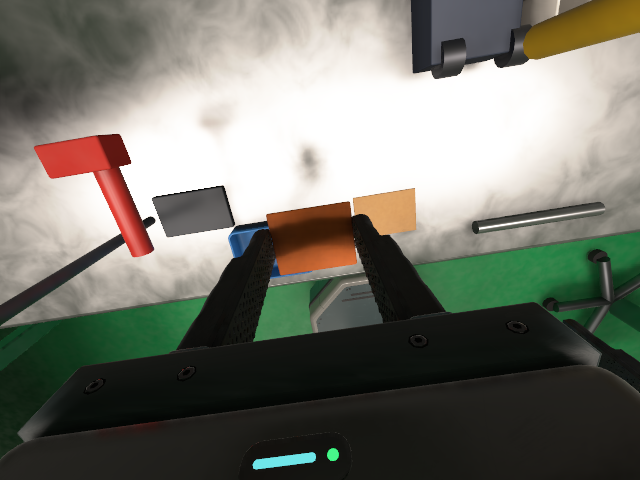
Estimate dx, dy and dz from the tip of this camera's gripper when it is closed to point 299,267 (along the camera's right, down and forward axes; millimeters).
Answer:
(-10, 23, 6)

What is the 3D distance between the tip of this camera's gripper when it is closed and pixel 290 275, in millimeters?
216

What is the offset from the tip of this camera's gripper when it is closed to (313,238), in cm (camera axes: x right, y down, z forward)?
(0.0, 0.1, -0.3)

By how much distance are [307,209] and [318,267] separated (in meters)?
0.05

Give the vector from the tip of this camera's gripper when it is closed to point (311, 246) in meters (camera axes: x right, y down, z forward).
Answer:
(-0.001, 0.007, 0.000)

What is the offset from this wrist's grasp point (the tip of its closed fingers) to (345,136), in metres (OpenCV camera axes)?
(0.039, -0.135, 0.166)

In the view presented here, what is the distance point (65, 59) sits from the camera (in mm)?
331

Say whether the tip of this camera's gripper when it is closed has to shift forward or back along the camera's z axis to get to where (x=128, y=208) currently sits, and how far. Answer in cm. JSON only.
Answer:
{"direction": "forward", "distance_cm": 4.7}

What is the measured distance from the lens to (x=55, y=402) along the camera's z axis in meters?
0.07

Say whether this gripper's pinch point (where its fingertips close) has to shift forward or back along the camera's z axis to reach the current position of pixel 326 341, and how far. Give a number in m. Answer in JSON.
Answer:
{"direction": "back", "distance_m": 0.134}

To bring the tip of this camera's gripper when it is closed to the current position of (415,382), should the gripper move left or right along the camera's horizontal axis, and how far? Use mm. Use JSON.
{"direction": "right", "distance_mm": 26}

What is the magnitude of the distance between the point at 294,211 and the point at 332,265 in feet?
0.17

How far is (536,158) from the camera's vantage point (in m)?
0.39

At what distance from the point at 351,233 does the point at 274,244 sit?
0.06 meters

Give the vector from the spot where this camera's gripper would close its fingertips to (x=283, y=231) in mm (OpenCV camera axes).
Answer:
(-21, -4, -6)

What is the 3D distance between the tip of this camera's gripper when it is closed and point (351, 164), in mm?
212

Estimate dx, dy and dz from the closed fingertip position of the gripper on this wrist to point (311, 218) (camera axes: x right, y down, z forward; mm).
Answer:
(-1, -13, -9)

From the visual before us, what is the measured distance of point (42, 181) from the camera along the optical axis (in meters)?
0.38

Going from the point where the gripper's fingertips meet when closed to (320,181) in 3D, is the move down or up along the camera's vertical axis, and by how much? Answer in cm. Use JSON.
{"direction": "up", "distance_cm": 8.0}

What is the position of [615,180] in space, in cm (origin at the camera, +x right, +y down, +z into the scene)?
(42.8, -8.6, 40.9)
